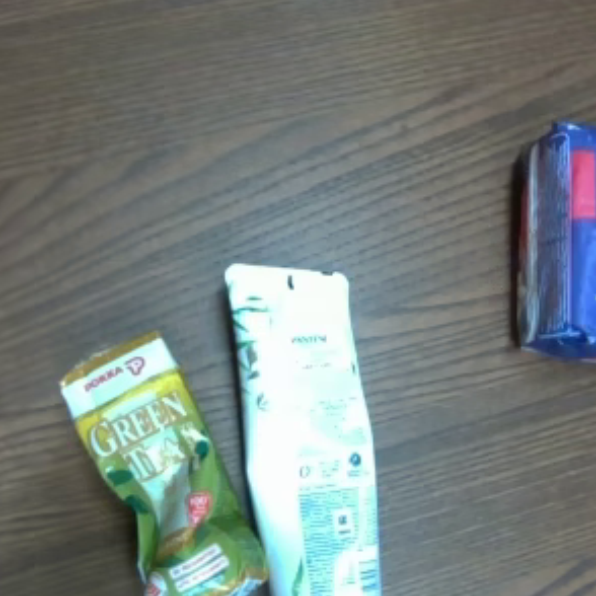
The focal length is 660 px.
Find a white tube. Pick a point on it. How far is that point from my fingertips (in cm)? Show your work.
Where the fingertips would meet: pixel (290, 568), depth ≈ 9.5 cm
White tube: pixel (309, 447), depth ≈ 31.7 cm
Forward = object depth − fingertip depth = 31.7 − 9.5 = 22.2 cm
Right of the fingertips ≈ 0.7 cm
Down from the fingertips ≈ 2.0 cm
Distance = √(forward² + right² + down²) = √(22.2² + 0.7² + 2.0²) = 22.3 cm
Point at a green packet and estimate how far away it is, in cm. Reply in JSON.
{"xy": [142, 432], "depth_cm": 29.9}
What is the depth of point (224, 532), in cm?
29.0
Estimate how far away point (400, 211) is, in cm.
37.8
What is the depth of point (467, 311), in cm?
37.5
